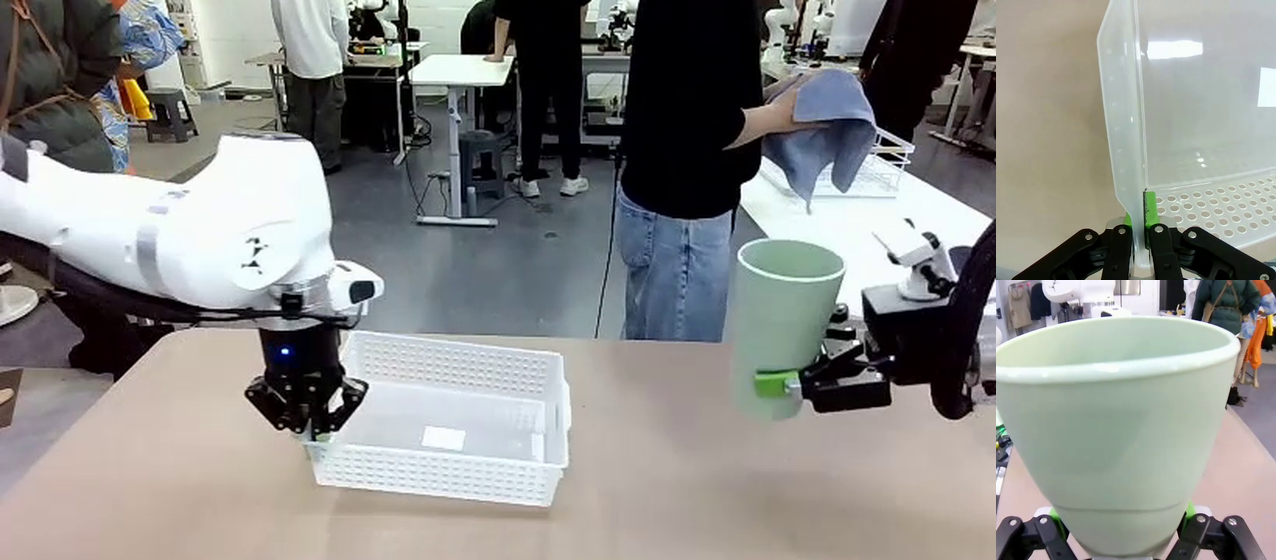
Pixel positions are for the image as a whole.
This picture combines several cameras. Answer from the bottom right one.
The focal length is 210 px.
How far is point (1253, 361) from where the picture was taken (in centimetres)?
246.1

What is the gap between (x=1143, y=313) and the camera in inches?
147.77

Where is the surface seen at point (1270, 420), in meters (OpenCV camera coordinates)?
(1.481, -0.002, 2.005)

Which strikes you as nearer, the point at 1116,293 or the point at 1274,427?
the point at 1274,427

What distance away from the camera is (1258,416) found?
81.00 inches

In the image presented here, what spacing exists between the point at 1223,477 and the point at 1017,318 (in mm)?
3858

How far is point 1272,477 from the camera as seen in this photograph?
393 mm

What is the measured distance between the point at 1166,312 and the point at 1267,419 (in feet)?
7.11

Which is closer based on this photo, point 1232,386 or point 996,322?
point 1232,386

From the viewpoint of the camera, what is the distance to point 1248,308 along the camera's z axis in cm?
156.6

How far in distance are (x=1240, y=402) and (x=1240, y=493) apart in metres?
2.18

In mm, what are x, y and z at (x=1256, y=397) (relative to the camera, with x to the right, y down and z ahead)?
(1533, -293, 2385)

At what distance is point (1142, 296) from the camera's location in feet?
11.66

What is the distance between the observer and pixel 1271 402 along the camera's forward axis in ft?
7.55

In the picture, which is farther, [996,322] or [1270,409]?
[996,322]

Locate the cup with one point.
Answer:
(1116, 426)

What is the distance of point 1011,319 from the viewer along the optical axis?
2927 mm

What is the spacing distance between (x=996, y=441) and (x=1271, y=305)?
2318 mm
